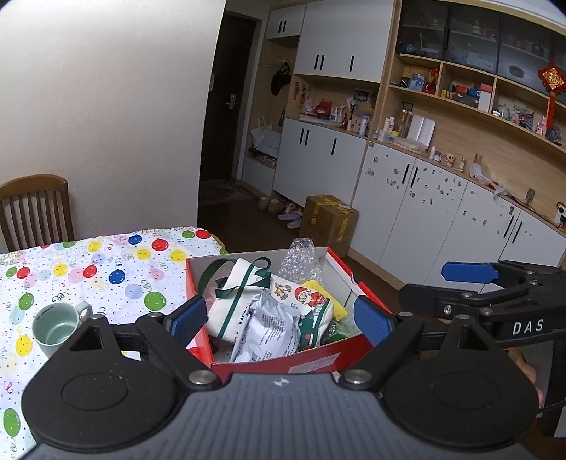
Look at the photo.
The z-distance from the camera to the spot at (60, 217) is 0.919 m.
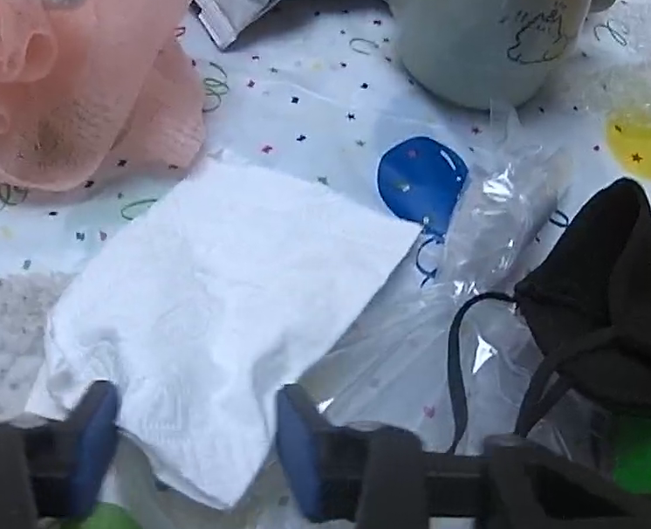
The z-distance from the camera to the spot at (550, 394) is 0.156 m.
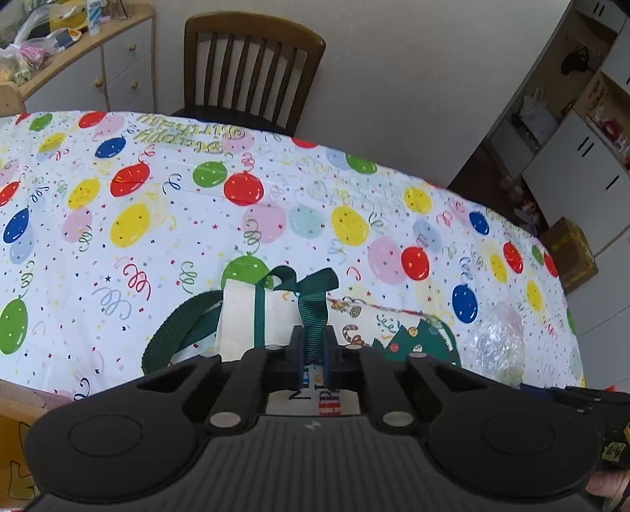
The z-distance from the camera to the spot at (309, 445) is 0.052 m.
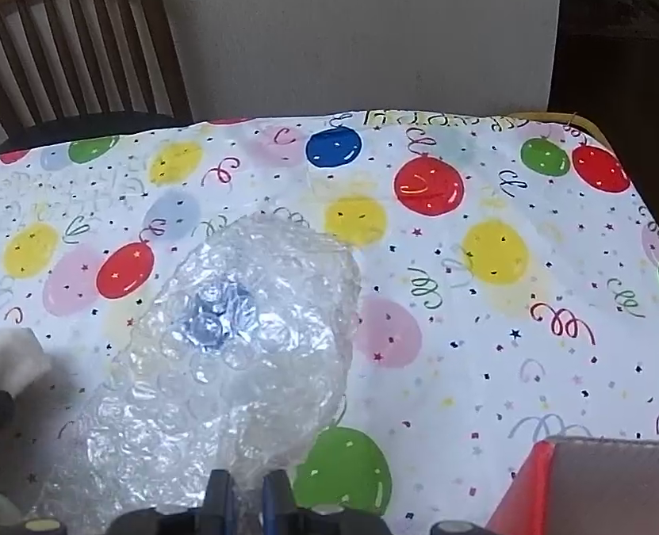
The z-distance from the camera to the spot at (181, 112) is 1.045 m.
